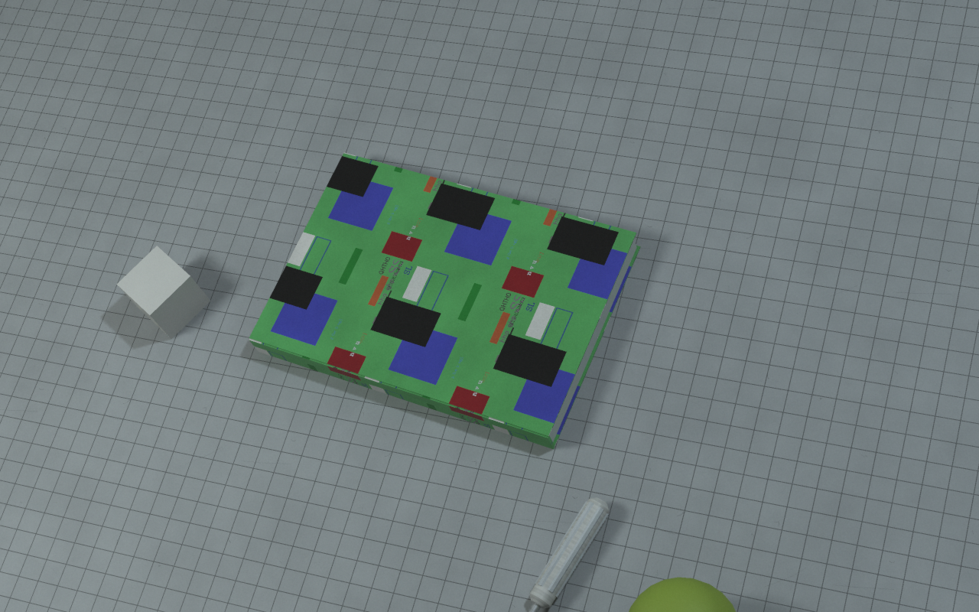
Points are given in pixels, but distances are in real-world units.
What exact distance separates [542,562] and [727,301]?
20.7 centimetres

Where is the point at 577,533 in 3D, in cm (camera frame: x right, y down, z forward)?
(5.4, 13.8, 101.0)

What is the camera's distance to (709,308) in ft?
3.524

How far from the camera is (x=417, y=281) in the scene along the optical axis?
43.60 inches

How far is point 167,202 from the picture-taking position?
1.207 m

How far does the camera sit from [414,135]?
46.65 inches

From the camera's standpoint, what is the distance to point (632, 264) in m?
1.100

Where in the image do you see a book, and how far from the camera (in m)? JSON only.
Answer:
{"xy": [448, 297], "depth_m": 1.097}

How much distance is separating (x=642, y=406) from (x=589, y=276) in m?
0.093

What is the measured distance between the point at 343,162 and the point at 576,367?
0.775ft

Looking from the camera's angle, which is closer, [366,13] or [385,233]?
[385,233]

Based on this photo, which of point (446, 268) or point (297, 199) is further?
point (297, 199)

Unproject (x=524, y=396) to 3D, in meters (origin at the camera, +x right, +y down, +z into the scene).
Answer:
(0.022, 0.057, 1.053)

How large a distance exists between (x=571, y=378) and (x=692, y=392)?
7.7 centimetres

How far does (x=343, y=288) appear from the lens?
3.667 ft

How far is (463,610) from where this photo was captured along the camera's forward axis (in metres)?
1.020

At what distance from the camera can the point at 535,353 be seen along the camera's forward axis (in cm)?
106.5
